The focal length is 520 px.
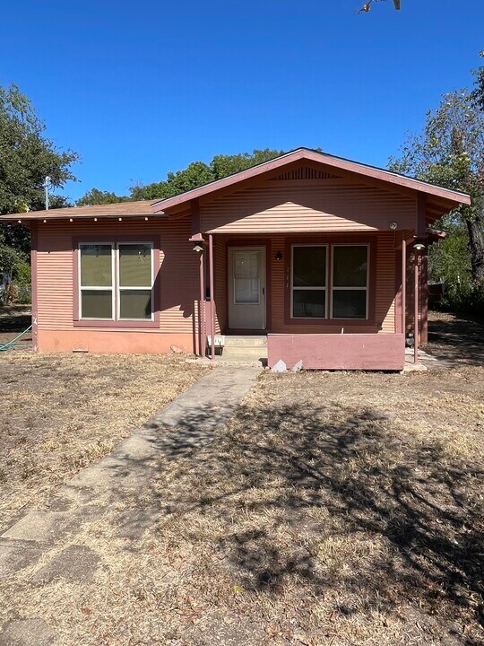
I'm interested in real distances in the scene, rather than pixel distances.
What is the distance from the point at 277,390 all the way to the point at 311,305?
168 inches

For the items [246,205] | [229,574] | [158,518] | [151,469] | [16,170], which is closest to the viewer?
[229,574]

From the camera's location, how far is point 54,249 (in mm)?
11250

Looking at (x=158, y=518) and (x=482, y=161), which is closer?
(x=158, y=518)

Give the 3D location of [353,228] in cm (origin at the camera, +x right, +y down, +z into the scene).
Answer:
(195, -165, 905)

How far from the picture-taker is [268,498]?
3.83 metres

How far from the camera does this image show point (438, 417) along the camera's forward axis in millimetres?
5906

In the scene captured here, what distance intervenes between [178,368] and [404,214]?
15.6ft

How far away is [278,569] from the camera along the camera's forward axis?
2.92m

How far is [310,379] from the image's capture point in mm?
8227

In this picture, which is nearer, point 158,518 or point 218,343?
point 158,518

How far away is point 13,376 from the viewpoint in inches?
342

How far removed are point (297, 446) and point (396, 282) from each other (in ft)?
22.5

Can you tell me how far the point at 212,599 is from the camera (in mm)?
2652

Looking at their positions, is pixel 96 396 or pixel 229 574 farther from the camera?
pixel 96 396

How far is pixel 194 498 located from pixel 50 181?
13903 mm

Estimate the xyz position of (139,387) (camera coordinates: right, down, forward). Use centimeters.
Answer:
(-153, 95, 772)

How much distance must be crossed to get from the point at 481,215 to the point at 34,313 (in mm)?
16221

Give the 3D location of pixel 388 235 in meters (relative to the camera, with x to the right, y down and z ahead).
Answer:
(3.08, -1.84, 10.91)

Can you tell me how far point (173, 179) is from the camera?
42219 mm

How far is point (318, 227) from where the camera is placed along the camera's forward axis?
357 inches

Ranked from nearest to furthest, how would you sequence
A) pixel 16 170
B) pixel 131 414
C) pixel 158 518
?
pixel 158 518 < pixel 131 414 < pixel 16 170

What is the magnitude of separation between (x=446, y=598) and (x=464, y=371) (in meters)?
6.72
